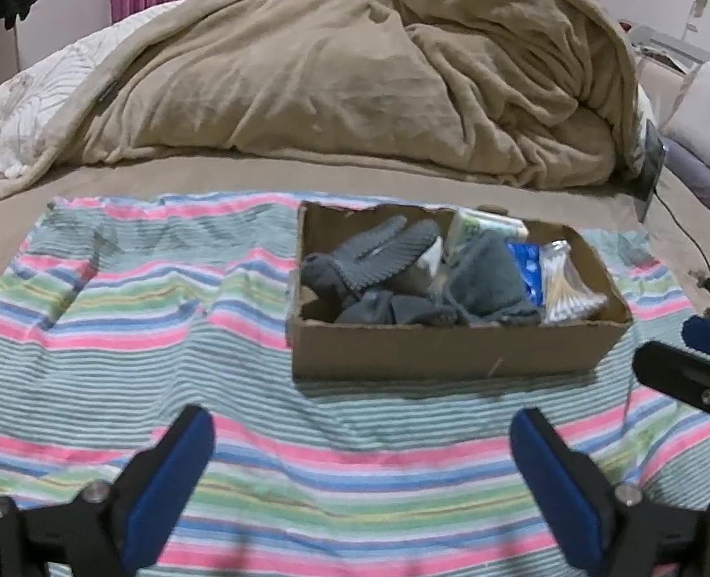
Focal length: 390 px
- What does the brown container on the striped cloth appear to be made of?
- Brown cardboard
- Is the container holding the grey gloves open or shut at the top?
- Open at the top
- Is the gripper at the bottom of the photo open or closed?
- The gripper is open.
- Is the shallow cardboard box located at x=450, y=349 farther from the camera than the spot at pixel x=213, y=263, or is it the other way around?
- The spot at pixel x=213, y=263.
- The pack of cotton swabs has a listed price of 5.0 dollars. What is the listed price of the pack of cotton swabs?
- The listed price of the pack of cotton swabs is 5.0 dollars.
